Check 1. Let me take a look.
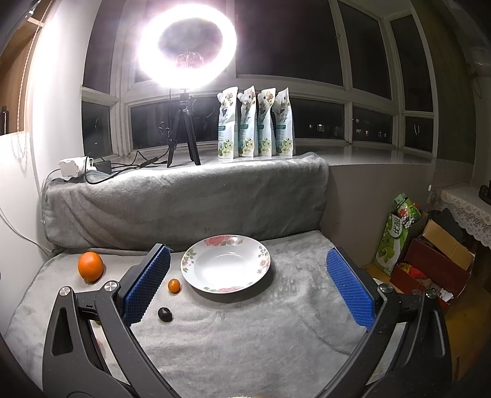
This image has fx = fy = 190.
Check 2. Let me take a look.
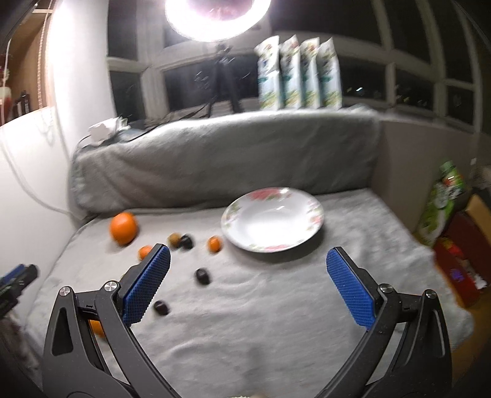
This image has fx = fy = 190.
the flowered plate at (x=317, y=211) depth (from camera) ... 32.8 cm
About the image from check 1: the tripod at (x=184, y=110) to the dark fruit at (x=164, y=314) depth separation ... 20.9 cm
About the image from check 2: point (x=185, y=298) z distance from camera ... 23.3 cm
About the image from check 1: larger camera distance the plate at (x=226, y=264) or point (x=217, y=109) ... point (x=217, y=109)
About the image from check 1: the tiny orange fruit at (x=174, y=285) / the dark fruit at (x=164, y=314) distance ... 7.0 cm
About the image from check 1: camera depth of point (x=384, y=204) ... 55.4 cm
